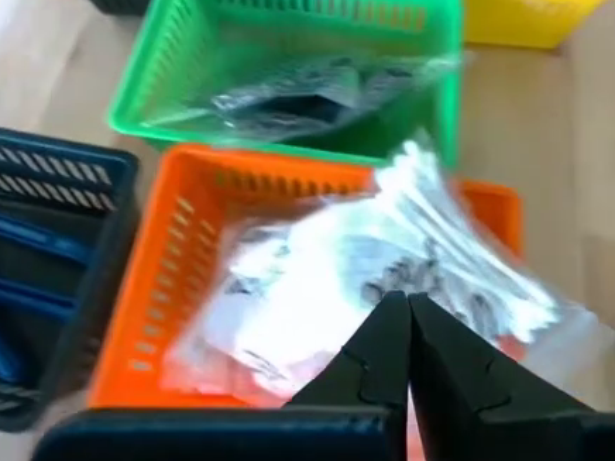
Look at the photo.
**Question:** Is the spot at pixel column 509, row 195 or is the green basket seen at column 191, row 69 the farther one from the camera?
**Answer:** green basket seen at column 191, row 69

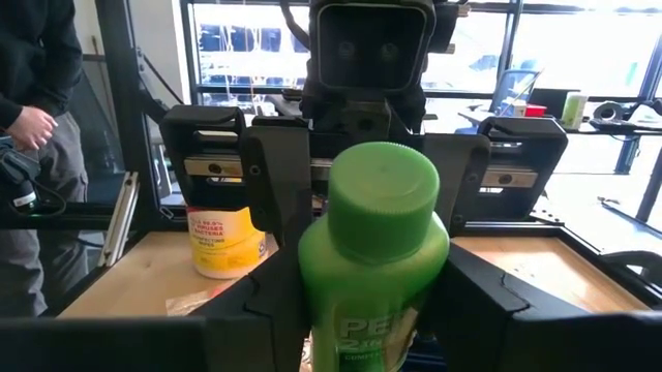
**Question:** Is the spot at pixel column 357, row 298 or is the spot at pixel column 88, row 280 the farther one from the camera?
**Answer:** spot at pixel column 88, row 280

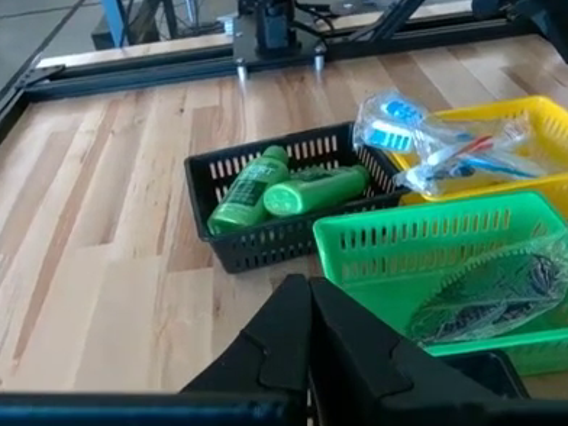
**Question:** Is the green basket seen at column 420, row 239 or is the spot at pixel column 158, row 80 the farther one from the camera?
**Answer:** spot at pixel column 158, row 80

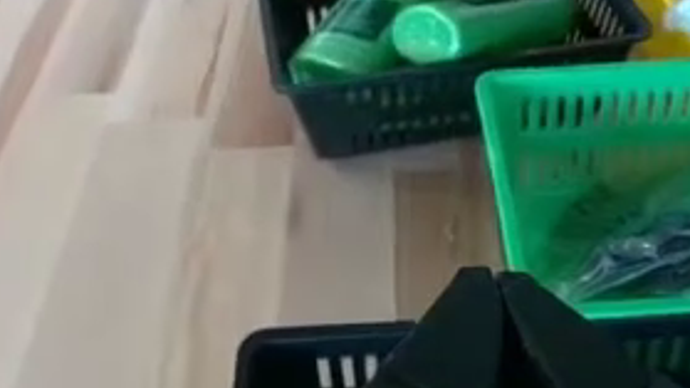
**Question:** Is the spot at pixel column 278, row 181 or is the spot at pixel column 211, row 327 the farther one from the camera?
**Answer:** spot at pixel column 278, row 181

